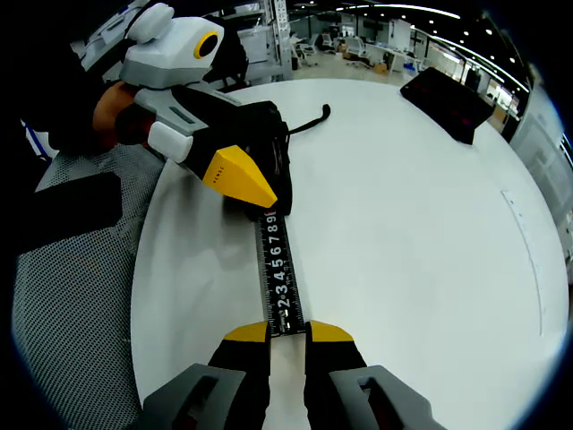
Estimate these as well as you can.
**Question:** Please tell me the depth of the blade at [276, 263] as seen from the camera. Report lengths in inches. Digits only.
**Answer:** 5.1

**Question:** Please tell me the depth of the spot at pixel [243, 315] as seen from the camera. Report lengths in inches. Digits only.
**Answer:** 5.2

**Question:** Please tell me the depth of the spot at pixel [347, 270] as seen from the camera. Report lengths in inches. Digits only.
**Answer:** 5.7

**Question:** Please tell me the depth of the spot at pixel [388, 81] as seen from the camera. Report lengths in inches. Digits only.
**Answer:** 84.5

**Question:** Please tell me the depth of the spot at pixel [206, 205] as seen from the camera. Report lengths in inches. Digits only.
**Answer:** 7.4

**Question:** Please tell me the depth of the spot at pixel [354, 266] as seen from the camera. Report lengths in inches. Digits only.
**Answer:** 5.7

